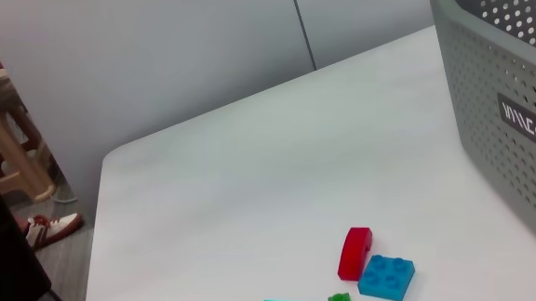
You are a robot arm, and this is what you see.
Confirm or deny: the blue block located at (385,278) is wider than 0.053 meters. -> No
Work out how far the red block located at (359,239) is from the camera's viewpoint. Tell me briefly. -> Depth: 0.435 meters.
What's the 3D distance the shoe located at (45,231) to the grey-green storage bin located at (497,85)? Tell me briefly. -> Somewhere around 1.725 meters.
